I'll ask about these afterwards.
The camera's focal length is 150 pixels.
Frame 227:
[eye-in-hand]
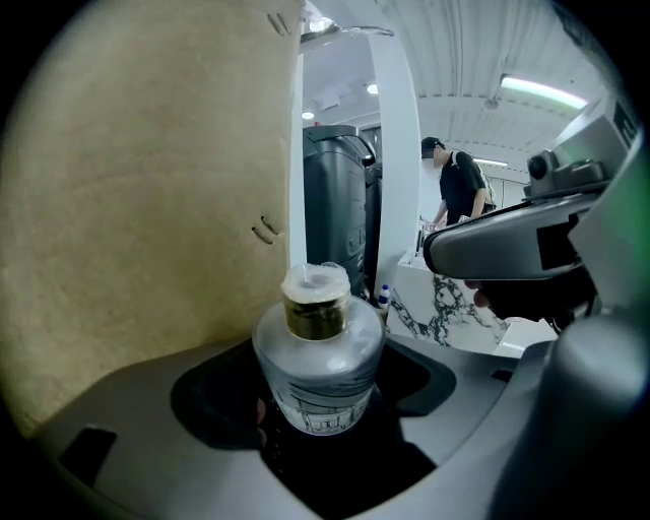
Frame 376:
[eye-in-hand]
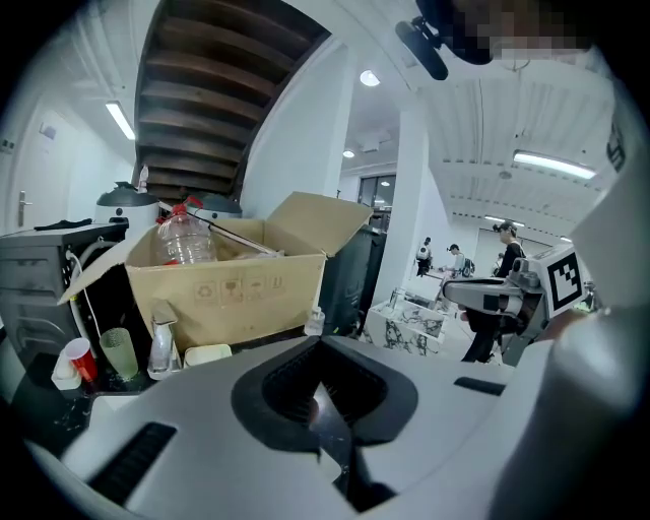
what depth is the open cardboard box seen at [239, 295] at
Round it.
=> 14 inches.
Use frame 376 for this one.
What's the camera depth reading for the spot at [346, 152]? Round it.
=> 228 inches.
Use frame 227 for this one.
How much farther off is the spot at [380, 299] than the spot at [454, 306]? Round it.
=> 26 inches.
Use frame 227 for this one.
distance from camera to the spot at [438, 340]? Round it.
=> 18 inches.
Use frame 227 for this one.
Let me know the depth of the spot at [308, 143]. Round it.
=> 20 inches.
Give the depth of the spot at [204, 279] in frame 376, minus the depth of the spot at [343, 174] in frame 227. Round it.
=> -12 inches.
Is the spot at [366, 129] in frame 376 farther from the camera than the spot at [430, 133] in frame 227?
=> Yes.
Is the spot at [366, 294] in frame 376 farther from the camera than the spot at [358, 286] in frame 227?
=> Yes.
